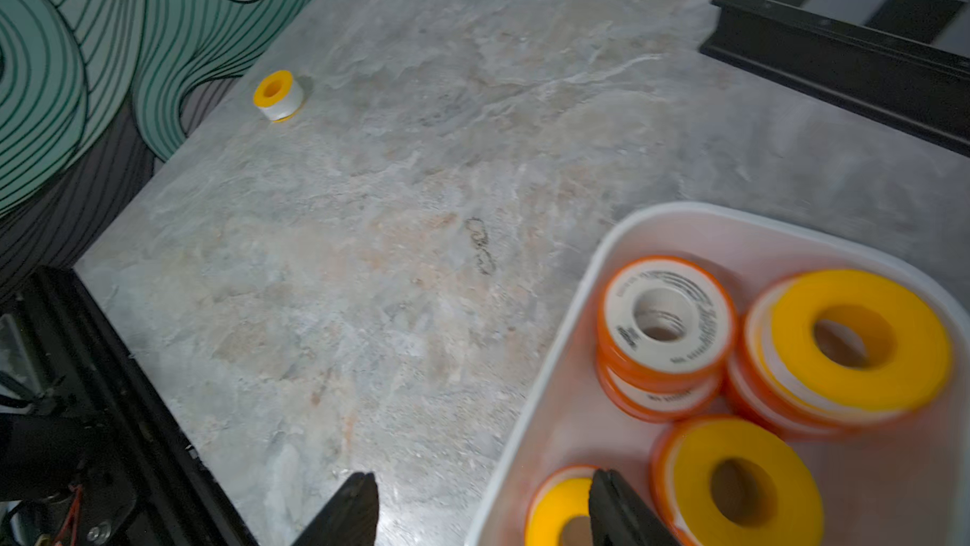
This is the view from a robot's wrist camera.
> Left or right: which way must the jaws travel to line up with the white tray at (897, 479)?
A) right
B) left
A
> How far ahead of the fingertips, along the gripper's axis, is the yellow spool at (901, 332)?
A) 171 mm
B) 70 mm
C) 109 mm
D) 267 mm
B
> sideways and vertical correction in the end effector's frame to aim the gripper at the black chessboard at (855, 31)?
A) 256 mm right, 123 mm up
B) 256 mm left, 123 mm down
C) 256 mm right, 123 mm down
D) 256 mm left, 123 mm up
A
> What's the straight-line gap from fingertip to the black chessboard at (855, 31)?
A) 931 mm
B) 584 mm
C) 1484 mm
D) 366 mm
D
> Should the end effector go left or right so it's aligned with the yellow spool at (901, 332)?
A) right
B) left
A
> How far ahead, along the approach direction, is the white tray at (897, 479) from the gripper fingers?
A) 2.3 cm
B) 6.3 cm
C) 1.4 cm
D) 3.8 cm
B
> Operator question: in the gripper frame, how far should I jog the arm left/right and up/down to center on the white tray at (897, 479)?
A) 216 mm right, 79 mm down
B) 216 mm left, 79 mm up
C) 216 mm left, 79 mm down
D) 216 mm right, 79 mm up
A
